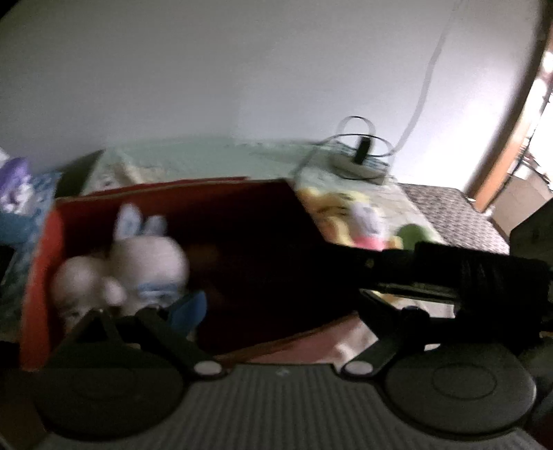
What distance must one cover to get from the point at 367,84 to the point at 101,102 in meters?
0.69

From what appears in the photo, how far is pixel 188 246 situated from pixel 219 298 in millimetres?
75

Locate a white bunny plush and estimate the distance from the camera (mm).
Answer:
(145, 263), 195 mm

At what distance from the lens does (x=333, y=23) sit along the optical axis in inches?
18.24

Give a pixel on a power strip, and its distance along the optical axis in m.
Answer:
[359,168], 0.622 m

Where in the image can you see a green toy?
[413, 235]

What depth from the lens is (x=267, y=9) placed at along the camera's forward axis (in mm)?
405

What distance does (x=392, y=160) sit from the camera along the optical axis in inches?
34.09

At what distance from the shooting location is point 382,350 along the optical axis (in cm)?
6.7

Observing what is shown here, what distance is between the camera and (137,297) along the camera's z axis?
185 mm

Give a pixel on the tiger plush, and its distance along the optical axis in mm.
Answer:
[346, 214], 303 mm

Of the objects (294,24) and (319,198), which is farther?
(294,24)

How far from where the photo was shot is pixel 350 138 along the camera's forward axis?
725 millimetres

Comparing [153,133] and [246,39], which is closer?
[246,39]

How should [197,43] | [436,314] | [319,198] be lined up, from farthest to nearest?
[197,43], [436,314], [319,198]

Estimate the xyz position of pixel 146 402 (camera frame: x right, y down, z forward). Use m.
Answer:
(-0.031, 0.039, 0.041)

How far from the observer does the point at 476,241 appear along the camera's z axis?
818mm

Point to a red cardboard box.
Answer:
(41, 263)

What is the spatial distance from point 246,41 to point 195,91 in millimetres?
164

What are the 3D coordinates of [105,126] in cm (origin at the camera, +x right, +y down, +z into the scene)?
(-42.6, -24.4, 46.4)

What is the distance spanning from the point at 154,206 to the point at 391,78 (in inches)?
28.32

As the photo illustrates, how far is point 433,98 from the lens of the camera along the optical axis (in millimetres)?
704
